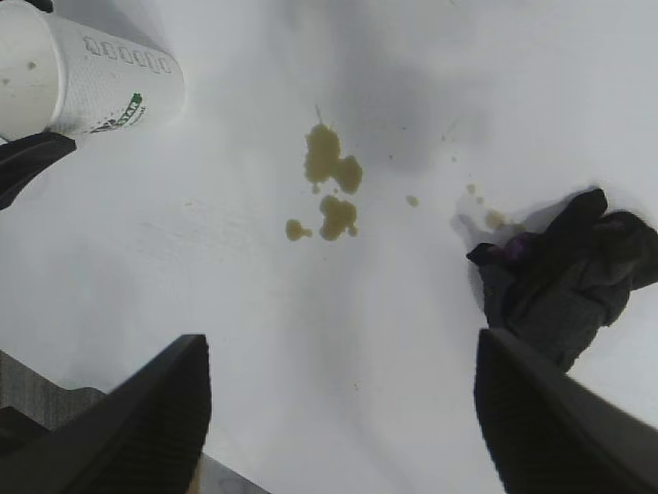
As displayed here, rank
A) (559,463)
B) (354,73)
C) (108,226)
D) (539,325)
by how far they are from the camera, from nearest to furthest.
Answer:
(559,463)
(539,325)
(354,73)
(108,226)

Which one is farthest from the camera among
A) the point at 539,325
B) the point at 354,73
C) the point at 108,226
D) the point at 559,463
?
the point at 108,226

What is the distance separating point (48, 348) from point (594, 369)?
469 millimetres

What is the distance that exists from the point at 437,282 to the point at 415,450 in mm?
119

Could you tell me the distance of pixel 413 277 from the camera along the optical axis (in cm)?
34.2

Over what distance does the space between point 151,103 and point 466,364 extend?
0.27m

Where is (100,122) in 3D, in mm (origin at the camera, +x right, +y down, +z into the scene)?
(-137, -66, 314)

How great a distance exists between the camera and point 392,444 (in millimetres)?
367

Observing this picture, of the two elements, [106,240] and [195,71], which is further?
[106,240]

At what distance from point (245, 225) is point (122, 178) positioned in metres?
0.12

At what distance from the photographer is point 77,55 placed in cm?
28.0

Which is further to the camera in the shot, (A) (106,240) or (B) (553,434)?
(A) (106,240)

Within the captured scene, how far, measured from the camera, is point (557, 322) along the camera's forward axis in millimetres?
263

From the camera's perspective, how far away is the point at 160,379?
96 millimetres

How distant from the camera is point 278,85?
1.195ft

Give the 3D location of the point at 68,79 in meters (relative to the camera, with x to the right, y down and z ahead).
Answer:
(-0.135, -0.079, 0.272)

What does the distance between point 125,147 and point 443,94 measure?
26.4 cm

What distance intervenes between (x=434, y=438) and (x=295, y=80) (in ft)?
0.84

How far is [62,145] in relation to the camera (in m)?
0.29

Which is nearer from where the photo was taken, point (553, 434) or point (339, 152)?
point (553, 434)

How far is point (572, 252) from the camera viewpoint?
0.27 meters

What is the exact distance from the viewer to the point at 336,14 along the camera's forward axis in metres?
0.34

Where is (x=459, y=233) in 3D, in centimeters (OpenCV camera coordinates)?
(7.8, -0.1, 32.4)
